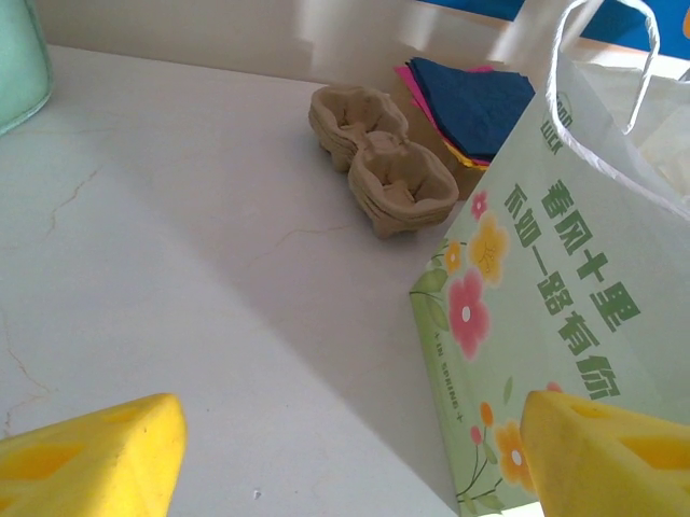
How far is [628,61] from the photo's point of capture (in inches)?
28.45

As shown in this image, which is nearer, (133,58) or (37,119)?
(37,119)

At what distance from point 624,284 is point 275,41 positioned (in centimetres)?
57.3

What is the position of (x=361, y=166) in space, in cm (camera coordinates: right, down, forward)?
(1.7, -9.4, 43.8)

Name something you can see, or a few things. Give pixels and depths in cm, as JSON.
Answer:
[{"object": "brown cardboard cup carrier", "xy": [383, 162], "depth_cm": 46.9}]

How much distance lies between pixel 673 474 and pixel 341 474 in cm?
29.8

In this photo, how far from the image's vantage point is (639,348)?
0.599 feet

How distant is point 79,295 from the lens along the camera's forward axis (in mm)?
353

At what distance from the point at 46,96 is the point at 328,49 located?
37.0cm

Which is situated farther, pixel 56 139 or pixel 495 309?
pixel 56 139

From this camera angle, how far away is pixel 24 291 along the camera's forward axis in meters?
0.344

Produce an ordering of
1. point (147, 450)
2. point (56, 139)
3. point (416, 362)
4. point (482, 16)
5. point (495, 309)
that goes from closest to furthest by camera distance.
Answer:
1. point (147, 450)
2. point (495, 309)
3. point (416, 362)
4. point (56, 139)
5. point (482, 16)

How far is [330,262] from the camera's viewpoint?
44.0 cm

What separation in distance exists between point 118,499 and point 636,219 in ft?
0.685

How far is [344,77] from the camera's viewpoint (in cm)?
66.8

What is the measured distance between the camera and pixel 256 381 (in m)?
0.348

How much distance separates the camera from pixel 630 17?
25.93 inches

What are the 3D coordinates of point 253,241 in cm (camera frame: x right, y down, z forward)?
(-9.3, -1.6, 43.1)
